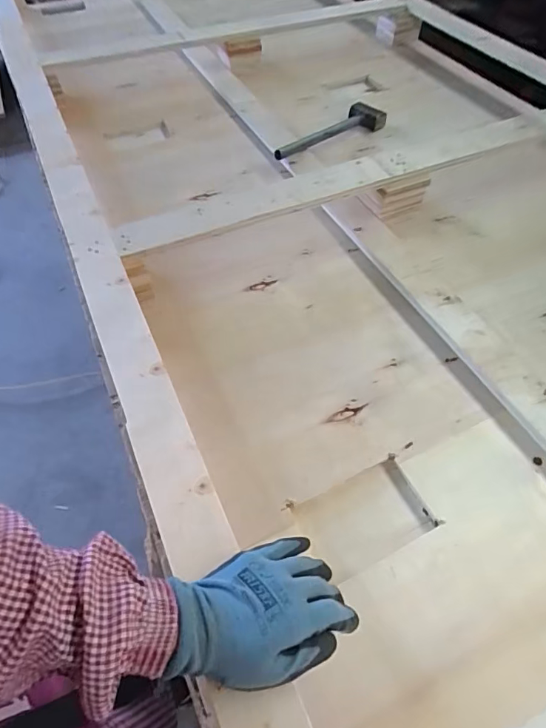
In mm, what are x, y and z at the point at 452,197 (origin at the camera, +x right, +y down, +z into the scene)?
(351, -326, 856)

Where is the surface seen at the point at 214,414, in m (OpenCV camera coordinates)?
(-0.074, 0.065, 0.561)

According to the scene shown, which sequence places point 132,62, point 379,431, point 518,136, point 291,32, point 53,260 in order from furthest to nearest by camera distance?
point 53,260 → point 291,32 → point 132,62 → point 518,136 → point 379,431

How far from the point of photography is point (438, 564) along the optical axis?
46.1 cm

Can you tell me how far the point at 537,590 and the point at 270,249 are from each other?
567 mm

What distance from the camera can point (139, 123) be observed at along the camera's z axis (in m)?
1.034

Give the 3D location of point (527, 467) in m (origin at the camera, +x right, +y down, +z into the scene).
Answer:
(0.304, 0.124, 0.523)

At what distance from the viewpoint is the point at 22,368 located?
1523 millimetres

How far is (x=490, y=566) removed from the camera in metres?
0.460

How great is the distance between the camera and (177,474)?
43.0 cm

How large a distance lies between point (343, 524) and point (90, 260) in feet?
1.579

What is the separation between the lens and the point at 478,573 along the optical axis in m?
0.456

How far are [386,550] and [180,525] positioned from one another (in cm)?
23.2

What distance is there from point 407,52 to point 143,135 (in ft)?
2.968

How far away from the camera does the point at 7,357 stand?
161.5 cm

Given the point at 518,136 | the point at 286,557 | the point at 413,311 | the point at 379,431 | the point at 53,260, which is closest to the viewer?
the point at 286,557

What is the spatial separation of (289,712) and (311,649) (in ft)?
0.140

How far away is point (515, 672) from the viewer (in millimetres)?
398

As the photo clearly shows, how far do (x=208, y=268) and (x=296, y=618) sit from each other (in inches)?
19.88

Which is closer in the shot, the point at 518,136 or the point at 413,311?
the point at 413,311

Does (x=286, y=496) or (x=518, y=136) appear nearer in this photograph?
(x=286, y=496)

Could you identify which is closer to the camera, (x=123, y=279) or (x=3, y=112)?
(x=123, y=279)

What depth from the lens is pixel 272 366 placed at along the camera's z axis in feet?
1.988
